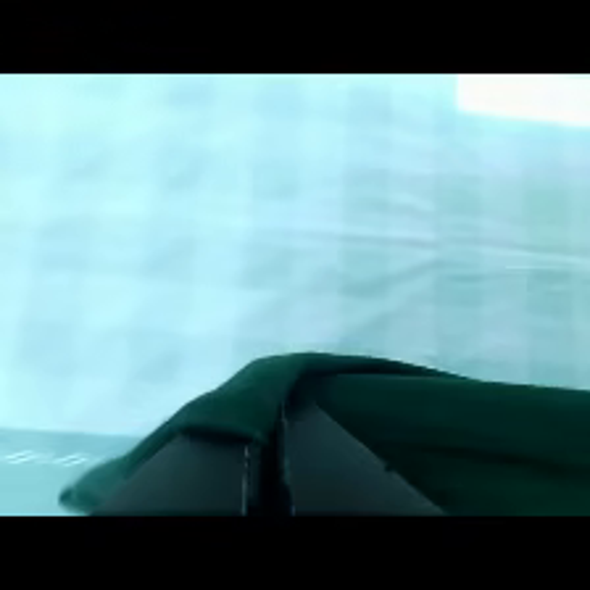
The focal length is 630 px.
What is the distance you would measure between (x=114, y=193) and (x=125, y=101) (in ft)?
0.259

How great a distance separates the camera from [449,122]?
53.1 cm

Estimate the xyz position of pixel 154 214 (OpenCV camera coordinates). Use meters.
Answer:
(-0.093, -0.069, 0.485)

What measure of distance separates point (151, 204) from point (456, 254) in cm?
24.3

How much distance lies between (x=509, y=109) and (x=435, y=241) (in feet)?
0.455

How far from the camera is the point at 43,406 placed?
0.443 m

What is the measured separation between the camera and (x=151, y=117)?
50.3 cm

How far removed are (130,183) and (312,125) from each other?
15.5 cm

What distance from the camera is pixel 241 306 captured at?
1.557ft

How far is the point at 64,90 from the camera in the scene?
49.9 cm

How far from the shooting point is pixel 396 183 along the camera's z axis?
51.4 cm

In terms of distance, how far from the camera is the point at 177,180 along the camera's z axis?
1.625ft

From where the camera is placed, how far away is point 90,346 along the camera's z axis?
17.96 inches

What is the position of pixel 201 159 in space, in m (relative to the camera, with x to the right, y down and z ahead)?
(-0.058, -0.116, 0.502)

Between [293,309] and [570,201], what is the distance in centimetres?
25.1

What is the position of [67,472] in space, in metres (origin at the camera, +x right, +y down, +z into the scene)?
(-0.143, 0.115, 0.434)

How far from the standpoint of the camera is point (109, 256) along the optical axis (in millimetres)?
473

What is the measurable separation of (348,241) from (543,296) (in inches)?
6.36
